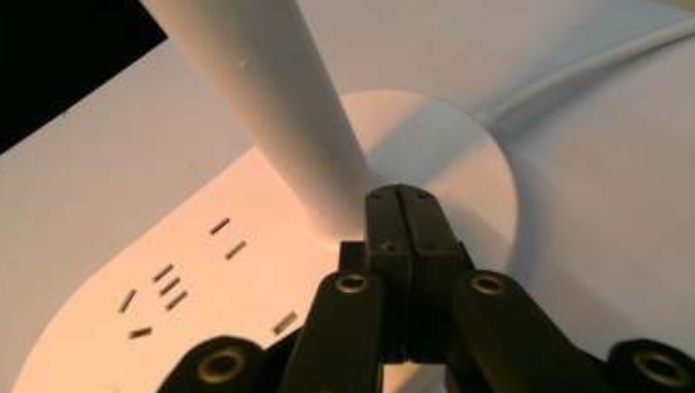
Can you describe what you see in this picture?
I see a white object with a rounded base, socket-like slots, an upright post and a cable on a pale surface, with my black gripper in front of it.
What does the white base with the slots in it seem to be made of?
It looks like plastic.
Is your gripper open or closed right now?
My gripper is closed.
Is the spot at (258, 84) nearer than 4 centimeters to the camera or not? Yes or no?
No.
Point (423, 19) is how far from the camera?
Around 21.2 centimeters.
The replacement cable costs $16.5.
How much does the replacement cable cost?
$16.5
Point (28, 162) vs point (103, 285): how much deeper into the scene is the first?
Around 10.8 centimeters.
